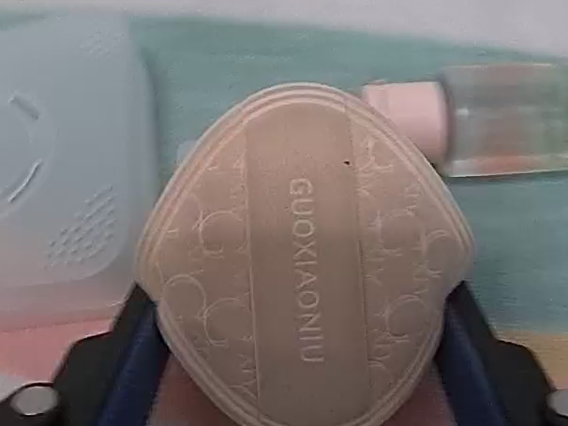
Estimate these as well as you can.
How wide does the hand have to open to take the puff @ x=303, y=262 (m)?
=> roughly 0.063 metres
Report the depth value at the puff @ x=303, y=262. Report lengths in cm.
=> roughly 10.5 centimetres
